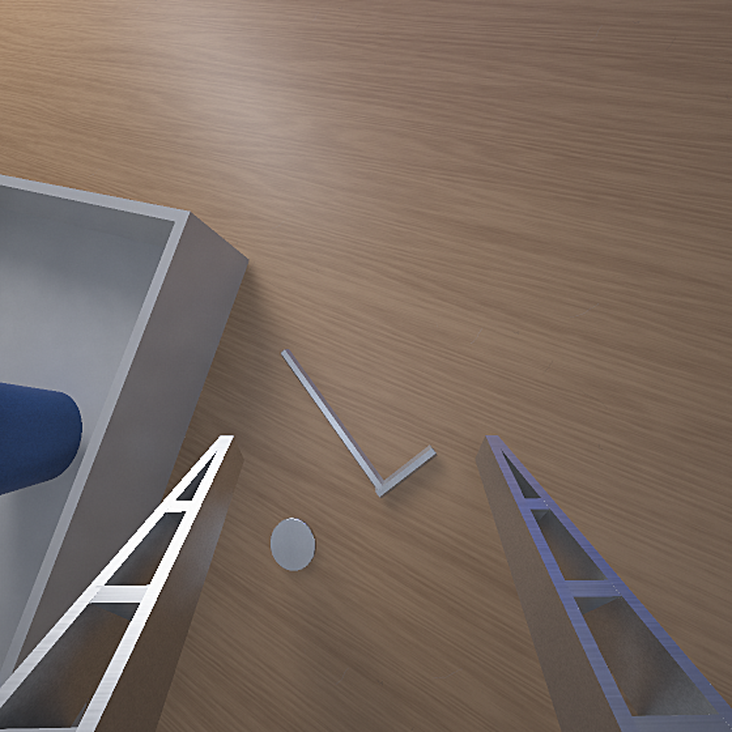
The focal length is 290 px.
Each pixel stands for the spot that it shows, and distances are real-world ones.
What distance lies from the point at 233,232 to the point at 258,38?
0.14 meters

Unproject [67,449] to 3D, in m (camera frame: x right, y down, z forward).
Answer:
(-0.172, 0.048, 0.164)

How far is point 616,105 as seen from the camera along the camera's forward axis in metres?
0.13

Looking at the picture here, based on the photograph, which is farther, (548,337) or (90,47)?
(90,47)

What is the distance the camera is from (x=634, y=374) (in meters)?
0.12

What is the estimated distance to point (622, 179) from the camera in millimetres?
128

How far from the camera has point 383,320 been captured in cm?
14.3

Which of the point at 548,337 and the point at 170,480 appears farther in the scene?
the point at 170,480

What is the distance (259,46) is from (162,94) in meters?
0.08

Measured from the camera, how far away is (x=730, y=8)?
5.06 inches

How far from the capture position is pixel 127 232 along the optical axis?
0.17 m

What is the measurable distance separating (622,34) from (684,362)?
0.16m

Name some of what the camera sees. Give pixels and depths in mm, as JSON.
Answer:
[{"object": "hex key", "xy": [349, 439], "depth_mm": 134}, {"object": "coin", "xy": [293, 544], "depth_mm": 136}]

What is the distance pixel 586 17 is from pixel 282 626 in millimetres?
331

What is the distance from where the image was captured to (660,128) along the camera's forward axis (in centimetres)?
12.8

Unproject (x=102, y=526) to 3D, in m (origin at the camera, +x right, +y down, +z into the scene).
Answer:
(-0.119, 0.072, 0.129)

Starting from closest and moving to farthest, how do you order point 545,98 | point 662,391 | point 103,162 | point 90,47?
point 662,391 < point 545,98 < point 103,162 < point 90,47

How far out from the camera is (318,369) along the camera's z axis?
14.7 cm
